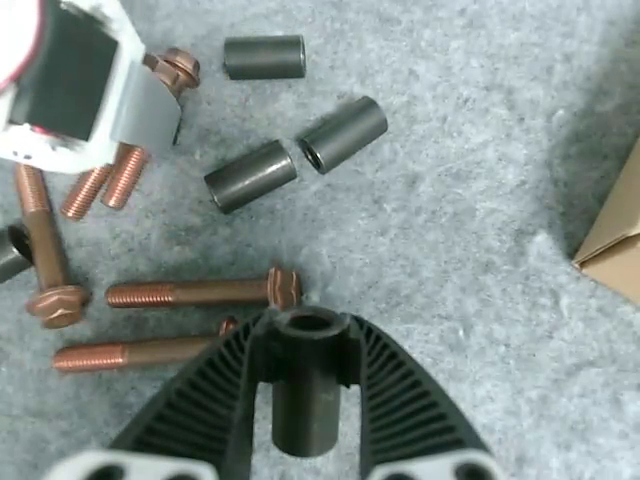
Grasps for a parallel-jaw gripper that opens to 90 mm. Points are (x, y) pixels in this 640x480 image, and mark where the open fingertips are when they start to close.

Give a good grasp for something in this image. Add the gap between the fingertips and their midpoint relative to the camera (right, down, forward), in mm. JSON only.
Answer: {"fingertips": [[316, 108], [375, 174]], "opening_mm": 40, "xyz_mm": [6, -42, 189]}

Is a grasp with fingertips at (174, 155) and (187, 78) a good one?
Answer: No

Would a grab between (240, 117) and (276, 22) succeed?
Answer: Yes

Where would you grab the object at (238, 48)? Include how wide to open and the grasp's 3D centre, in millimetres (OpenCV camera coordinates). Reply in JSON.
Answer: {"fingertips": [[264, 105], [270, 33]], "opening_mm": 38, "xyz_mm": [-29, -76, 201]}

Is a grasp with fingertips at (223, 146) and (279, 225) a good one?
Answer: Yes

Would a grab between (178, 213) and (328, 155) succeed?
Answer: No

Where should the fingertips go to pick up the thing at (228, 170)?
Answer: [[232, 145], [276, 221]]

